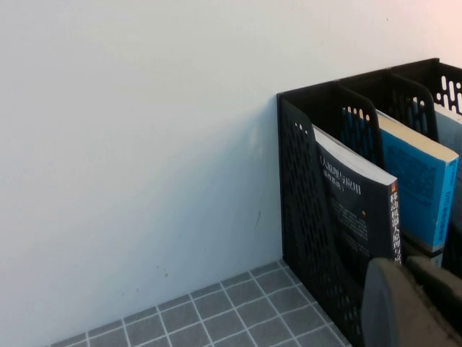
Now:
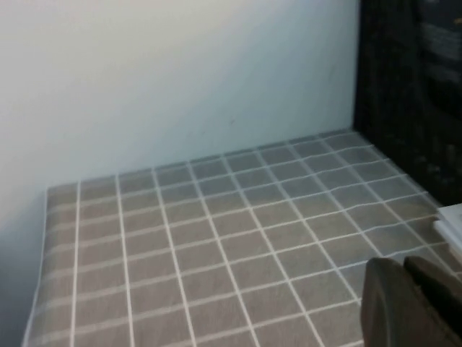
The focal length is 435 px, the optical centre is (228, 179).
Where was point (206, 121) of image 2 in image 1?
[137, 281]
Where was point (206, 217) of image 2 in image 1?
out of view
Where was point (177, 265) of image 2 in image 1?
out of view
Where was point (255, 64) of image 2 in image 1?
[181, 224]
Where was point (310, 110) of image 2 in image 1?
[240, 253]
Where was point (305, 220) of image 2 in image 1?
out of view
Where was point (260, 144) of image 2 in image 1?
[195, 290]
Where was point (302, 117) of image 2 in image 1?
[233, 260]
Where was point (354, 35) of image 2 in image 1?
[274, 185]
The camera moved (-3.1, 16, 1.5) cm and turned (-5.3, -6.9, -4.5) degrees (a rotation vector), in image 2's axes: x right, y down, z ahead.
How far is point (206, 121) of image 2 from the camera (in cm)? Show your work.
In image 1: (137, 281)
Lens distortion: small
With the camera's turn undone = (137, 281) rotated by (5.3, 6.9, 4.5) degrees = (186, 233)
Parallax in y = 233 - 121 = 112 px
Pixels from centre = 233 - 179 = 54 px
Depth = (focal length × move down - pixels from centre × move ahead) / parallax = (435 × 16 - 54 × 1.5) / 112 = (6960 - 81) / 112 = 6879 / 112 = 61.4 cm
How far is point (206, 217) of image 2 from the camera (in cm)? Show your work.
In image 1: out of view, so can't triangulate
Depth ≈ 53.3 cm
